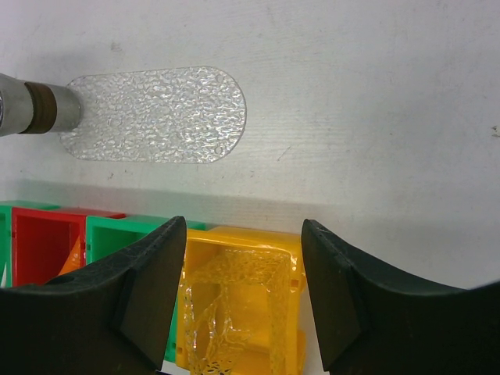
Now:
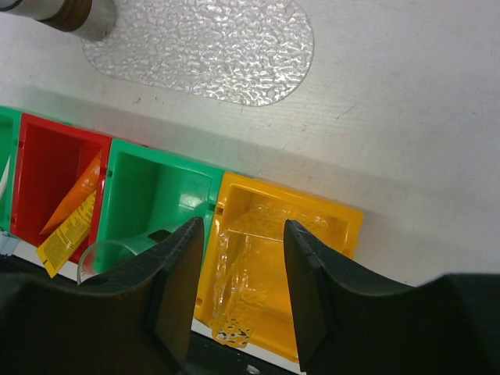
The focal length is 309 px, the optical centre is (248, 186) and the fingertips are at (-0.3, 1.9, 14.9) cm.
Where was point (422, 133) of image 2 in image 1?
[352, 160]
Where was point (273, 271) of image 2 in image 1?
[258, 310]
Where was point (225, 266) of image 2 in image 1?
[193, 313]
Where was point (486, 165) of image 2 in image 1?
[413, 177]
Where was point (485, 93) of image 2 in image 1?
[395, 115]
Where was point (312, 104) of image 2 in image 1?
[254, 152]
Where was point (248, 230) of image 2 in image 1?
[209, 277]
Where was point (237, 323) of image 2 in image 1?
[217, 366]
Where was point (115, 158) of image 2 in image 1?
[90, 233]
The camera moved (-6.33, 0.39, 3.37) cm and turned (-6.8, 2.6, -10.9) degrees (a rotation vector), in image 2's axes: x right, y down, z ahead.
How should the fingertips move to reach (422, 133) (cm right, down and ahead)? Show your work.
In image 1: (352, 160)
Lens distortion: small
Without the rotation = (352, 160) rotated by (6.8, -2.6, 10.9) degrees = (344, 142)
Parallax in x = 344 − 422 = -78 px
Pixels from centre = 344 − 248 = 96 px
Depth = (focal length × move right − pixels from centre × move ahead) ÷ parallax = (309 × (-6.33) − 96 × 3.37) ÷ (-78) = (-1955.97 − 323.52) ÷ (-78) = -2279.49 ÷ (-78) = 29.2 cm
Right of the camera ≈ 16.6 cm
Down from the camera ≈ -5.0 cm
Offset = (right, down, depth) − fingertips = (16.6, -5.0, 29.2) − (-0.3, 1.9, 14.9) = (16.9, -6.9, 14.3) cm
Between the fingers? no
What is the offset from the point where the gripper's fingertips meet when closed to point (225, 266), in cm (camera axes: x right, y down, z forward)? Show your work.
In image 1: (193, 313)
Lens distortion: small
Without the rotation = (193, 313) rotated by (6.8, -2.6, 10.9) degrees = (162, 260)
Parallax in x = 162 − 225 = -63 px
Pixels from centre = 162 − 248 = -86 px
Depth = (focal length × move right − pixels from centre × move ahead) ÷ parallax = (309 × (-6.33) − (-86) × 3.37) ÷ (-63) = (-1955.97 − (-289.82)) ÷ (-63) = -1666.15 ÷ (-63) = 26.4 cm
Right of the camera = (x − centre x) × depth ÷ focal length = (225 − 248) × 26.4 ÷ 309 = -2.0 cm
Down from the camera = (y − centre y) × depth ÷ focal length = (266 − 186) × 26.4 ÷ 309 = 6.8 cm
Offset = (right, down, depth) − fingertips = (-2.0, 6.8, 26.4) − (-0.3, 1.9, 14.9) = (-1.7, 4.9, 11.5) cm
Between the fingers? no
